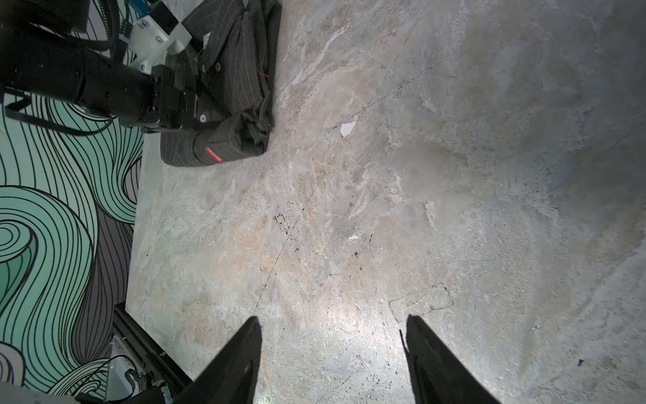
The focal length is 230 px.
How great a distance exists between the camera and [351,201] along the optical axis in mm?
244

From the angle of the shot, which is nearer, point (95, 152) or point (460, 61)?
point (460, 61)

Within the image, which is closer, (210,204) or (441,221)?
(441,221)

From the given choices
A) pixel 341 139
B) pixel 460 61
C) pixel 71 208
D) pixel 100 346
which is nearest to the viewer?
pixel 460 61

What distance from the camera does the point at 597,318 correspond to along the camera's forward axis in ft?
0.48

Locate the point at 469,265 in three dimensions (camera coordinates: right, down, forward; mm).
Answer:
(114, 51, 186)

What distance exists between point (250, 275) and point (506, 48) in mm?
359

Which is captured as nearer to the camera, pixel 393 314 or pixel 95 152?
pixel 393 314

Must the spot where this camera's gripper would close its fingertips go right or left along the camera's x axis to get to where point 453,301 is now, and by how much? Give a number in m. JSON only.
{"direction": "right", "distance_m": 0.105}

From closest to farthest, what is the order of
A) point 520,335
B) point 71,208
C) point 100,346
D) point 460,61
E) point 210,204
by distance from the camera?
point 520,335 → point 460,61 → point 210,204 → point 71,208 → point 100,346

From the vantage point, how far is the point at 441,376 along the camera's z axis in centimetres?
6.4

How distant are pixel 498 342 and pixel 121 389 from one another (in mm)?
739

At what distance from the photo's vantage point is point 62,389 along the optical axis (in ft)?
1.72

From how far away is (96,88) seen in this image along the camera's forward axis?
233 mm

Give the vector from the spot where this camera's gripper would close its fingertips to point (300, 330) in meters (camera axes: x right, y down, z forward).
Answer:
(-0.034, 0.095, 0.174)

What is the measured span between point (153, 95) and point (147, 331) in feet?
1.53

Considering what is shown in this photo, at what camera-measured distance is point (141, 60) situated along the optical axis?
0.988 feet

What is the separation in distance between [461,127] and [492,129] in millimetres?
23

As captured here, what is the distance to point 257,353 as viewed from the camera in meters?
0.09

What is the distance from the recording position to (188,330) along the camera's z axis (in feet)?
1.30

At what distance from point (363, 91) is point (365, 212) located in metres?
0.12

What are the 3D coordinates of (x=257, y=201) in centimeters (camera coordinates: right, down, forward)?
(-10.1, 0.4, 31.9)

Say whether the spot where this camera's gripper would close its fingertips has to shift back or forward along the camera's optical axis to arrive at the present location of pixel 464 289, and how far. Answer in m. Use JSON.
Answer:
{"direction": "forward", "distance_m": 0.092}

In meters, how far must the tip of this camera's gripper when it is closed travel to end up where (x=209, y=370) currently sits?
0.04

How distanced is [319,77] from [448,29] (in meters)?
0.14

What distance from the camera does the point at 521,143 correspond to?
173mm

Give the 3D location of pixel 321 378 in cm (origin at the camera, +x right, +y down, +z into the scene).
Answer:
(-1.0, 18.7, 25.1)
